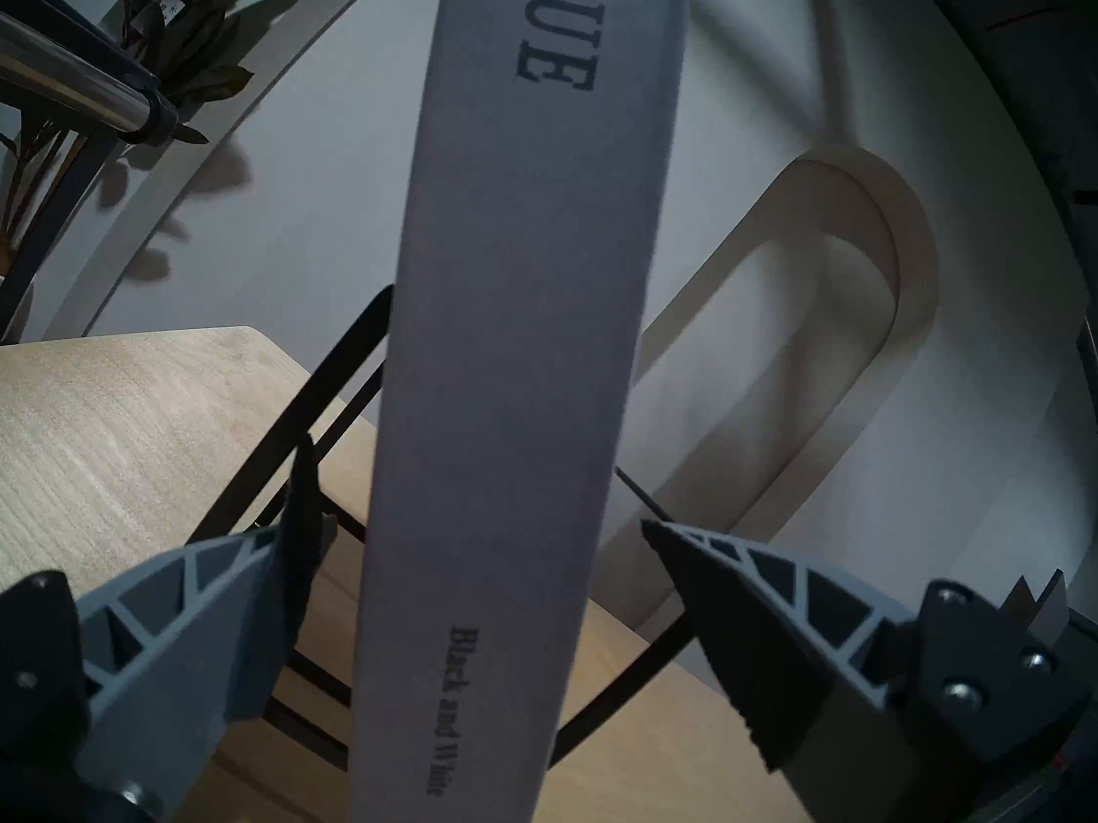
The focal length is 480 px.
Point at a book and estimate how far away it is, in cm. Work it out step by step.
Location: (528, 311)
Endpoints: (386, 359), (627, 397)
Span in the image = √((627 - 386)² + (397 - 359)²) = 244 px
Actual span ≈ 3.6 cm
Depth = focal length × actual span / span in the image = 480 × 3.6 / 244 = 7.1 cm
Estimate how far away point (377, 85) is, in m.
1.337
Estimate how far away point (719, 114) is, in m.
1.246
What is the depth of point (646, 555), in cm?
163.2
